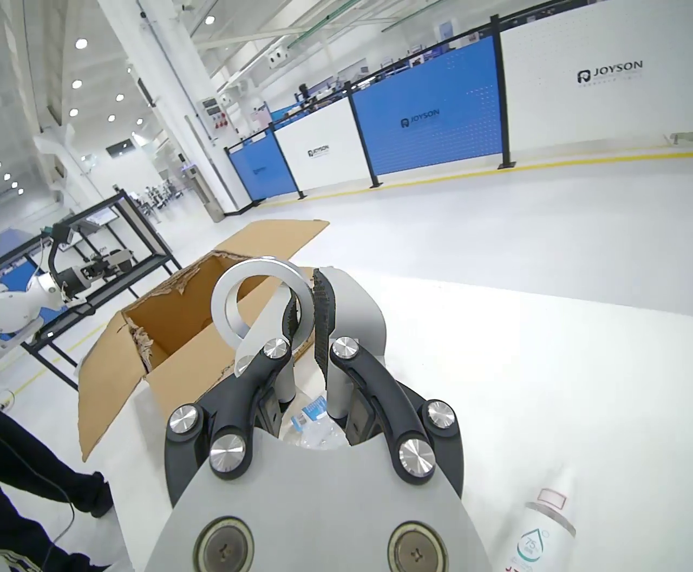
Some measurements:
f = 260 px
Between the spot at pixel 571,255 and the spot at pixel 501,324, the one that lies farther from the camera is the spot at pixel 571,255.
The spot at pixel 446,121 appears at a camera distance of 2.39 m.
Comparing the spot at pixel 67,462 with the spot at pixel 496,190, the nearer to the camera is the spot at pixel 67,462.
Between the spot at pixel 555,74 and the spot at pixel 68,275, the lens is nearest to the spot at pixel 68,275.
